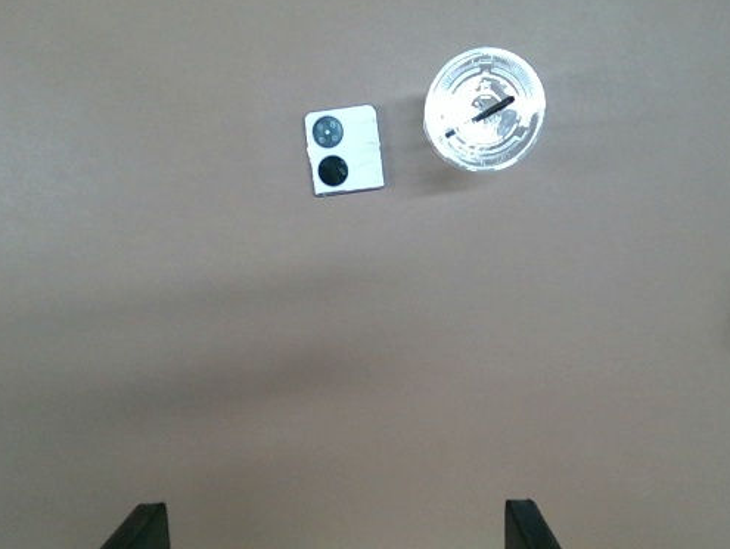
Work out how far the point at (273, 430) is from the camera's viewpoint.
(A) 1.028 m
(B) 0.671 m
B

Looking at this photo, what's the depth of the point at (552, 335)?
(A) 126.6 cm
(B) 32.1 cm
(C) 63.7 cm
C

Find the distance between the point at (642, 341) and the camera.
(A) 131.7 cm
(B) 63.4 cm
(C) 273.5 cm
B

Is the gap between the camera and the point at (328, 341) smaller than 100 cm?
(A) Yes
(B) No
A

